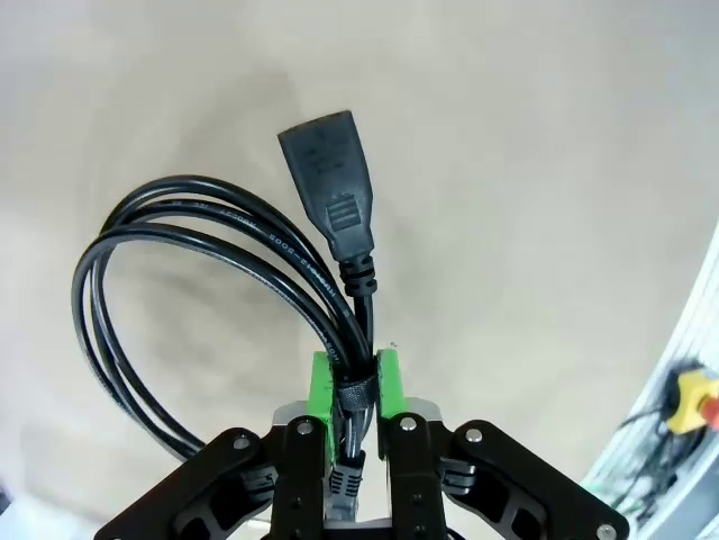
Give me the range from the camera to pixel (412, 305).
[1] 11.2 cm
[2] 21.8 cm
-> 2
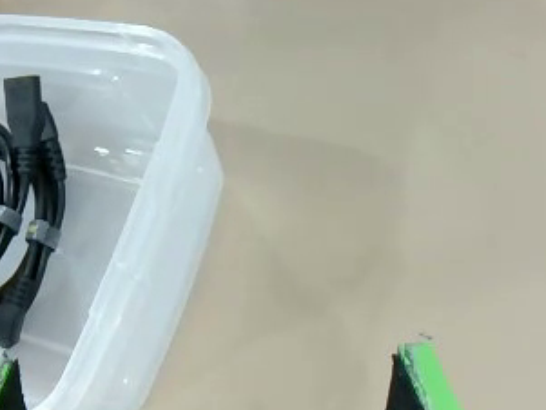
Give me the range from the camera to pixel (517, 2).
[1] 41.6 cm
[2] 90.7 cm
-> 1
